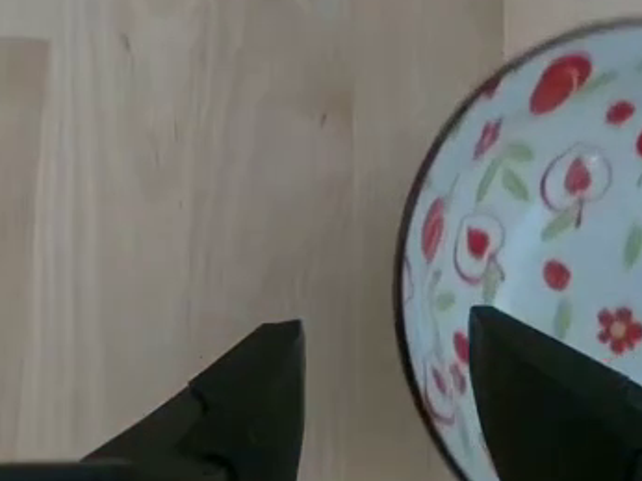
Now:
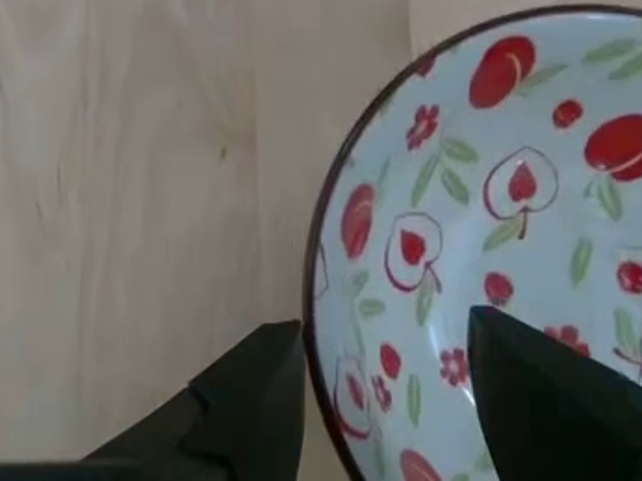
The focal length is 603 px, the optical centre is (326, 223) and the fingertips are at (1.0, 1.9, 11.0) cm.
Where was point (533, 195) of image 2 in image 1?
[588, 187]
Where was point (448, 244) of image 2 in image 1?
[509, 236]
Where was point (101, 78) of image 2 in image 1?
[217, 43]
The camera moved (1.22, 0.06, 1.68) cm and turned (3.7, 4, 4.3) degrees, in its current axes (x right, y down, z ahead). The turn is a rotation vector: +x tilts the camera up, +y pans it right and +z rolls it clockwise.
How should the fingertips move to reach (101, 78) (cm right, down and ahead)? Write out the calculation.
Same point in image 1: (217, 43)
Lens distortion: small
Corrected for the turn = (217, 43) rotated by (-3.7, -4, -4.3) degrees = (163, 92)
Disparity in x = 163 - 101 = 62 px
Pixels from centre = 163 - 326 = -163 px
Depth = (focal length * move right - pixels from centre * move ahead) / disparity = (603 * 1.22 - (-163) * 1.68) / 62 = (735.66 - (-273.84)) / 62 = 1009.5 / 62 = 16.3 cm
Right of the camera = (x - centre x) * depth / focal length = (101 - 326) * 16.3 / 603 = -6.1 cm
Down from the camera = (y - centre y) * depth / focal length = (78 - 223) * 16.3 / 603 = -3.9 cm
Offset = (right, down, depth) - fingertips = (-6.1, -3.9, 16.3) - (1.0, 1.9, 11.0) = (-7.1, -5.8, 5.3) cm
Would closing now pinch that exact spot? no
